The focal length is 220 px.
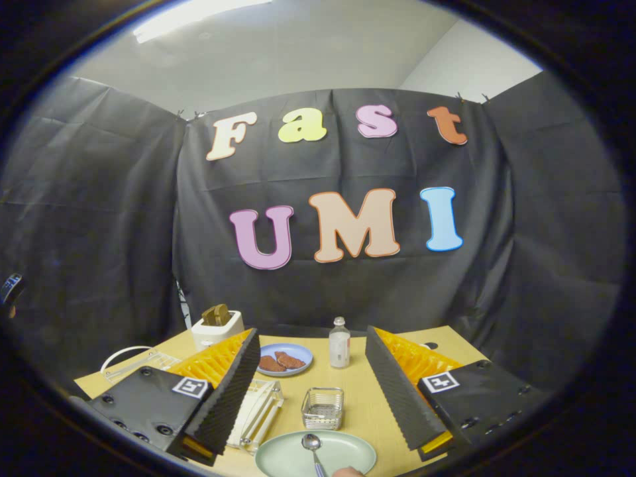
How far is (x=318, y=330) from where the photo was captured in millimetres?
853

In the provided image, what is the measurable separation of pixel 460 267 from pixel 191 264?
1254 mm

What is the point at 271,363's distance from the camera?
21.76 inches

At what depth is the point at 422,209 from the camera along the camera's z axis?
81.0cm

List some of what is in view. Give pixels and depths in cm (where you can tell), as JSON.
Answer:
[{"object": "white toaster", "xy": [216, 332], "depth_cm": 50.6}, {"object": "small bottle", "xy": [339, 343], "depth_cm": 53.0}, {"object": "pale green plate", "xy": [343, 447]}, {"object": "wooden table", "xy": [363, 397], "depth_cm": 37.2}, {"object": "wire basket", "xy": [322, 407]}, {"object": "blue plate", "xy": [300, 353], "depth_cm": 61.5}]

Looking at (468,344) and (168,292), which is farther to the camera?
(168,292)

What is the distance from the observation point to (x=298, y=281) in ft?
2.85

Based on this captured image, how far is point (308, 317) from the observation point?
861mm

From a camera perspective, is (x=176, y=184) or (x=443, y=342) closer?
(x=443, y=342)

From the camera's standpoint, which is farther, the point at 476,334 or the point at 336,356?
the point at 476,334

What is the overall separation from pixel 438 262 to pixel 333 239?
45.3 centimetres

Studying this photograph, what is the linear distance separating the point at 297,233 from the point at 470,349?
0.82 meters

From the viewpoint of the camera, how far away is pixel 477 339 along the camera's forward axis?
720mm

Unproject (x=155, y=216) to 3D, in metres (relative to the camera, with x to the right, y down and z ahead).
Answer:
(-0.813, -0.135, 0.862)

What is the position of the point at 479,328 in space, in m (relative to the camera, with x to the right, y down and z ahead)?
(0.759, 0.467, 0.717)

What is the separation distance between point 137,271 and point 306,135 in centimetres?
106.1

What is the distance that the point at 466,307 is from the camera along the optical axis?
762mm

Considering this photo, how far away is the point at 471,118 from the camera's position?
0.75m
